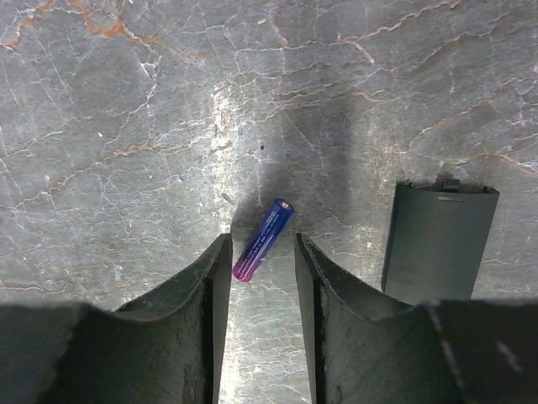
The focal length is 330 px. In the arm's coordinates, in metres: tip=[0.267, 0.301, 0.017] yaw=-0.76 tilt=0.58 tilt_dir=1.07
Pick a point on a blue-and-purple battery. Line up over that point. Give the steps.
Blue-and-purple battery: at (281, 210)
Going straight down, the gripper lands at: (262, 242)
Offset right in the picture ≈ 0.009 m
Offset up in the picture ≈ 0.017 m
Picture right, in the arm's axes = (cos(yaw), sin(yaw)) = (cos(-0.76), sin(-0.76)) = (0.725, -0.689)
Picture up, in the arm's axes = (-sin(yaw), cos(yaw)) = (0.689, 0.725)
Move = offset right · picture right + offset up · picture up = 0.009 · (0.725, -0.689) + 0.017 · (0.689, 0.725) = (0.018, 0.006) m
Target = tip + move = (0.267, 0.301) + (0.018, 0.006) = (0.285, 0.307) m
Length of the move = √(0.018² + 0.006²) = 0.019 m
Lined up already (within 0.02 m)? 0.019 < 0.02, so yes
